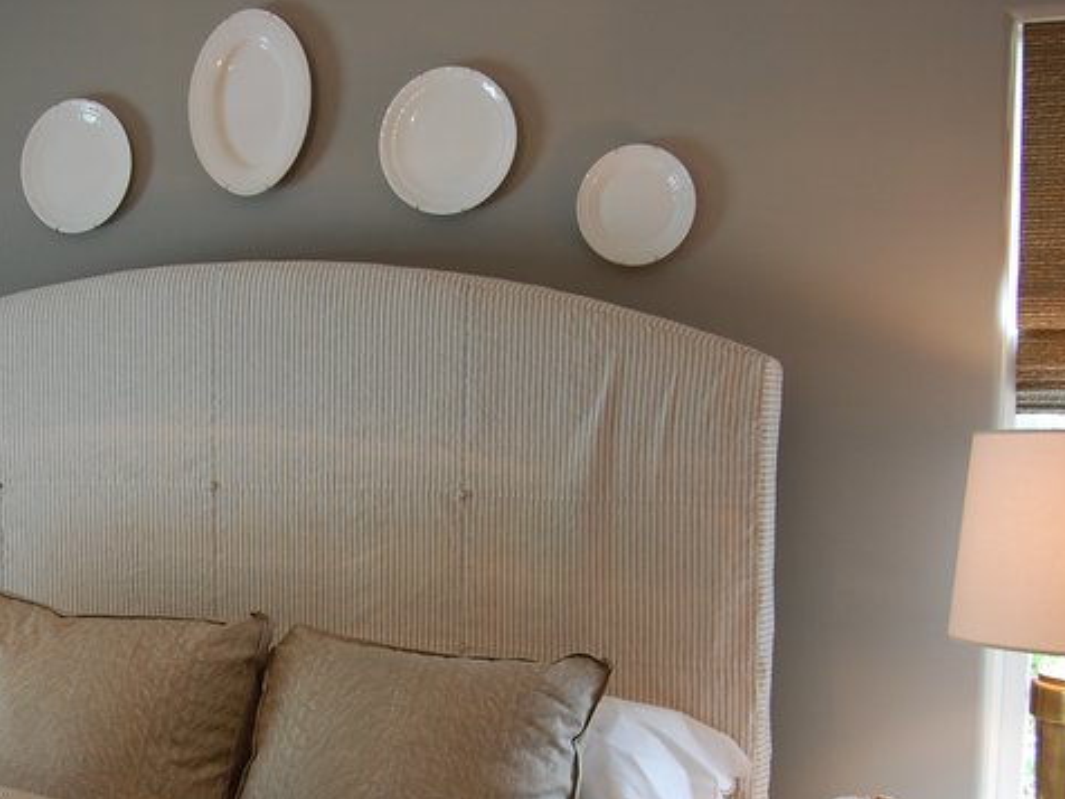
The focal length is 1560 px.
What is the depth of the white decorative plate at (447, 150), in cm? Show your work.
Edge pixels: (447, 65), (447, 216)
Actual size ~ 25.1 cm
Size in pixels = 216 - 65 = 151 px
Depth = focal length * actual size / size in pixels = 1560 * 25.1 / 151 = 259.3 cm
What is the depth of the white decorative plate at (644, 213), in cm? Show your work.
Edge pixels: (638, 143), (638, 268)
Actual size ~ 19.9 cm
Size in pixels = 268 - 143 = 125 px
Depth = focal length * actual size / size in pixels = 1560 * 19.9 / 125 = 248.4 cm
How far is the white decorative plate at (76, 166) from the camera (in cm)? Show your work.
Edge pixels: (77, 97), (76, 234)
Actual size ~ 25.6 cm
Size in pixels = sqrt((77 - 76)**2 + (234 - 97)**2) = 137 px
Depth = focal length * actual size / size in pixels = 1560 * 25.6 / 137 = 291.5 cm
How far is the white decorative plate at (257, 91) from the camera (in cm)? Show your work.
Edge pixels: (250, 8), (250, 197)
Actual size ~ 33.2 cm
Size in pixels = 197 - 8 = 189 px
Depth = focal length * actual size / size in pixels = 1560 * 33.2 / 189 = 274.0 cm
